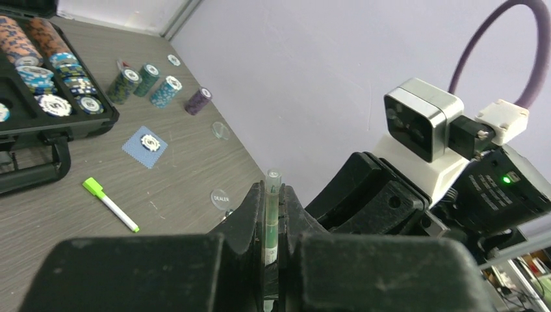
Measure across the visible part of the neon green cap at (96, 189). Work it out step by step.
True size ≈ 3.5 cm
Opposite edges: (86, 180), (104, 196)
Size in pixels = sqrt((104 - 86)^2 + (196 - 180)^2) = 24 px
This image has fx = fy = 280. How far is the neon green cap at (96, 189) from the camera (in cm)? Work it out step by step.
Distance = focal length * true size / size in pixels = 280 * 3.5 / 24 = 40.8 cm
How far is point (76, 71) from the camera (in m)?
0.440
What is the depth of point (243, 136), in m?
0.853
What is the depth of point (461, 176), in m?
0.220
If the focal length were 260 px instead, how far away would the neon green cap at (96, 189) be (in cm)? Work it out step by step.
Distance = focal length * true size / size in pixels = 260 * 3.5 / 24 = 37.9 cm
